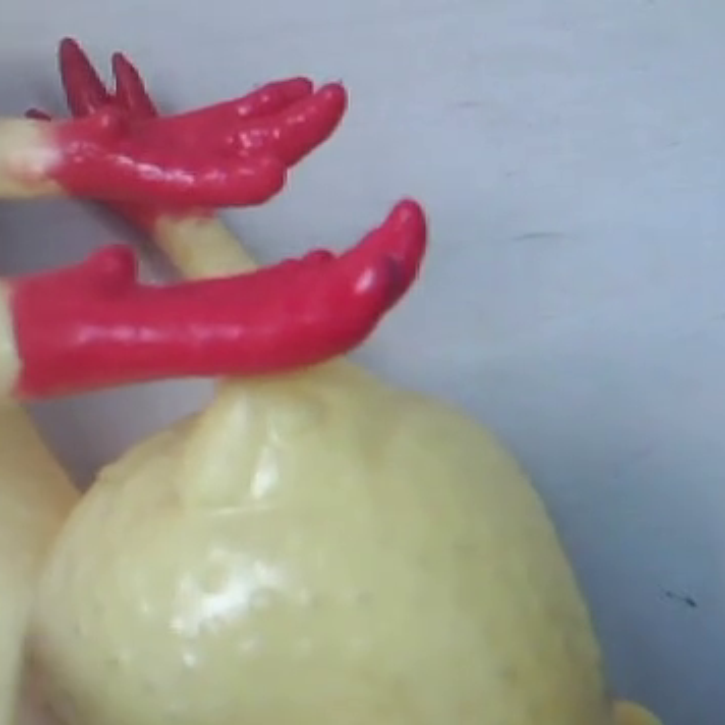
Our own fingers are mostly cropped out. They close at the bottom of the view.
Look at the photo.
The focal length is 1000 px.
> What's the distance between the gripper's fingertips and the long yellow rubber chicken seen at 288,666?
1.4 cm
